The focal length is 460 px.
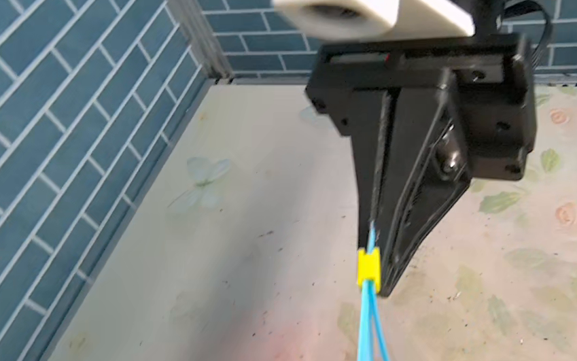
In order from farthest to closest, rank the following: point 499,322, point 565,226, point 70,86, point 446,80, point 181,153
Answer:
point 181,153 > point 70,86 > point 565,226 > point 499,322 > point 446,80

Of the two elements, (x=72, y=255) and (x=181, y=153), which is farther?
(x=181, y=153)

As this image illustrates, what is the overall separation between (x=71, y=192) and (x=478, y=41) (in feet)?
2.021

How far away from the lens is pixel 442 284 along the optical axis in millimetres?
493

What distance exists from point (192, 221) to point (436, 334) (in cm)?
37.4

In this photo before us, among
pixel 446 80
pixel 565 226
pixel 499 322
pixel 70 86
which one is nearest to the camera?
pixel 446 80

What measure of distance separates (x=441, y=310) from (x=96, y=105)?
542mm

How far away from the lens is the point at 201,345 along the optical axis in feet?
1.817

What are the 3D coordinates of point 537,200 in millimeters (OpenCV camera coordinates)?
(305, 24, 513)

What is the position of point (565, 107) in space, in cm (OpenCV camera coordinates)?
(38.4, -9.2, 58.0)

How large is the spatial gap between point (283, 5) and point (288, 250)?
47.3 centimetres

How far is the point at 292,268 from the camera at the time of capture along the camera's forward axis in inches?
22.69

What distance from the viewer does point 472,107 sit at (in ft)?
0.630

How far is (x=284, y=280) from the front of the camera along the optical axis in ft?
1.867

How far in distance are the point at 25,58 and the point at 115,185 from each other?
198 mm

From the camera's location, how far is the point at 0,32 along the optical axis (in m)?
0.592

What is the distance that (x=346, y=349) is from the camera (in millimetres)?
489

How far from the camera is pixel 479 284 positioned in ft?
1.565

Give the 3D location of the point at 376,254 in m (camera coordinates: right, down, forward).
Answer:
(0.035, 0.027, 0.172)

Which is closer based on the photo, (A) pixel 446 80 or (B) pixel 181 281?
(A) pixel 446 80

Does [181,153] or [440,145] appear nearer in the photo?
[440,145]

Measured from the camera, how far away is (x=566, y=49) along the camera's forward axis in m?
0.649

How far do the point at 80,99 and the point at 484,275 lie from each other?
1.881ft
